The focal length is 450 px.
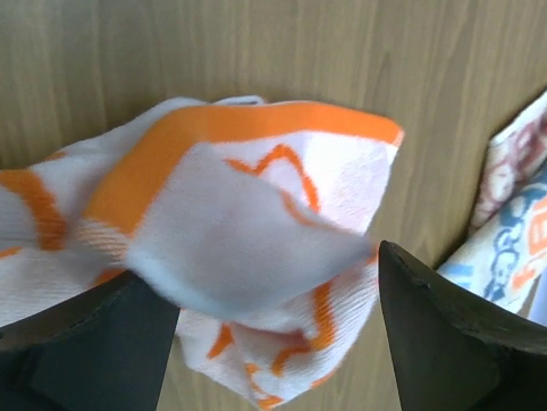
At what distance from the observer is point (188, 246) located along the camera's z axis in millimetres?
130

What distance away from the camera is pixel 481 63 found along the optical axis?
0.308m

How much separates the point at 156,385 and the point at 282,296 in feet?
0.140

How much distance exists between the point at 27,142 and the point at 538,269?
43.4 centimetres

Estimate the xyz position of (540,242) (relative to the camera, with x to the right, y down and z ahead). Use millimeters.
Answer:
(243, 34, 395)

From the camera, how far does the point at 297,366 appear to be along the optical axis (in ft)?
0.546

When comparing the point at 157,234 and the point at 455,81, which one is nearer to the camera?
the point at 157,234

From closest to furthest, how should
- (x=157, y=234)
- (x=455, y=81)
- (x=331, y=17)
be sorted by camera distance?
(x=157, y=234), (x=331, y=17), (x=455, y=81)

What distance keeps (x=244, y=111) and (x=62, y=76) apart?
7.2 cm

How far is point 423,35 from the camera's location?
0.268 meters

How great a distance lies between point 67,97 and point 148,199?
73mm

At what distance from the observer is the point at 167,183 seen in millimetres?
137

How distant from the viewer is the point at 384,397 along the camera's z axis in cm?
40.5

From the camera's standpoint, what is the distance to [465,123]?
32.3 centimetres

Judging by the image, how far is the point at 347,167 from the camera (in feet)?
0.845

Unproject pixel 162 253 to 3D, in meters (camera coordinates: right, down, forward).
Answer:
(-0.030, 0.013, 0.125)

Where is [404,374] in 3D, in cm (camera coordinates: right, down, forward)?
(3.4, 4.3, 11.4)

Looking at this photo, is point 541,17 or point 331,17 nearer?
point 331,17

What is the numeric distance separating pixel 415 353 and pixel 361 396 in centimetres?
30.9

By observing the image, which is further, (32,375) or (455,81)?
(455,81)

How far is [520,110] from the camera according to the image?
357mm

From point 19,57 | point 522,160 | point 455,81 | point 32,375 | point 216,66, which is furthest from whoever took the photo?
point 522,160
